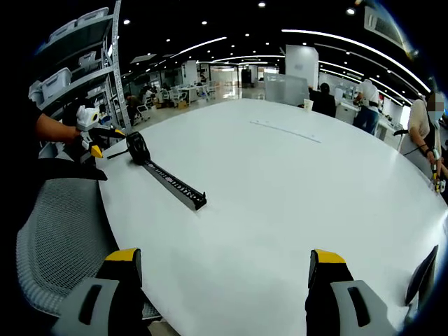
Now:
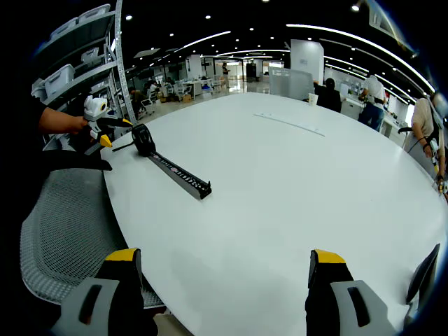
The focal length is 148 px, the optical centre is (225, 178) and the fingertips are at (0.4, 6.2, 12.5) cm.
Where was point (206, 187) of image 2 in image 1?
[201, 198]
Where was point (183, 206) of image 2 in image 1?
[177, 216]
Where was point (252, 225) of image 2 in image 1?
[248, 233]
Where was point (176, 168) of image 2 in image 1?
[170, 178]
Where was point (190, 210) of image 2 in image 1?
[185, 221]
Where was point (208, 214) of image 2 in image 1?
[203, 224]
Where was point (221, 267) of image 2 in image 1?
[218, 272]
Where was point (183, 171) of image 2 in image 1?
[178, 181]
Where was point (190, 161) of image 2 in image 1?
[186, 170]
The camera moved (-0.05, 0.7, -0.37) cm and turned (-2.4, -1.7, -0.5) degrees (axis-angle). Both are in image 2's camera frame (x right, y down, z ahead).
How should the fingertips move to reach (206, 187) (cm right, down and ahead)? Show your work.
In image 1: (201, 198)
Lens distortion: small
Corrected for the turn = (201, 198) rotated by (2.4, 1.7, 0.5) degrees = (205, 191)
Disparity in y = 191 - 187 = 4 px, too small to triangulate
Depth by eye ~ 24.5 cm
Right of the camera = (x - centre x) * depth / focal length = (206 - 225) * 24.5 / 148 = -3.1 cm
Down from the camera = (y - centre y) * depth / focal length = (187 - 178) * 24.5 / 148 = 1.5 cm
Offset = (right, down, depth) - fingertips = (-3.1, 1.5, 24.5) - (0.4, 6.2, 12.5) = (-3.5, -4.7, 12.0) cm
Between the fingers? no
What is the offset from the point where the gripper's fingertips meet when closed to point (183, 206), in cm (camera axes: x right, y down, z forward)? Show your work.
In image 1: (177, 216)
Lens distortion: small
Corrected for the turn = (177, 216) rotated by (2.4, 1.7, 0.5) degrees = (182, 209)
Disparity in y = 209 - 206 = 3 px, too small to triangulate
Depth by eye ~ 23.5 cm
Right of the camera ~ -7.0 cm
Down from the camera ~ 4.6 cm
Offset = (right, down, depth) - fingertips = (-7.0, 4.6, 23.5) - (0.4, 6.2, 12.5) = (-7.4, -1.6, 11.0) cm
Between the fingers? no
